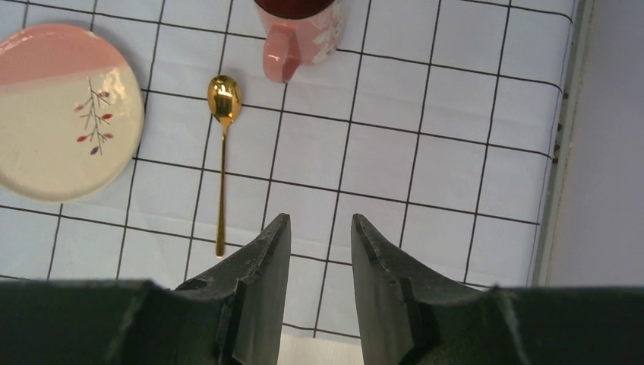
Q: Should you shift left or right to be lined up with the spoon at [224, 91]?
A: left
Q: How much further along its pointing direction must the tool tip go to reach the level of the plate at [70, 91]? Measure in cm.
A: 24.6 centimetres
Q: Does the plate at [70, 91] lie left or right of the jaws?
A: left
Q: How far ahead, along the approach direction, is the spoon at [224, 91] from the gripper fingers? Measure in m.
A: 0.227 metres
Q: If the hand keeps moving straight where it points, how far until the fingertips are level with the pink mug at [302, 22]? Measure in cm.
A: 19.7 centimetres
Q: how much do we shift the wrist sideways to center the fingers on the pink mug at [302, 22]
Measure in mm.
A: left by 17 millimetres
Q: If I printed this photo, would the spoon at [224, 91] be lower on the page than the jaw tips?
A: no
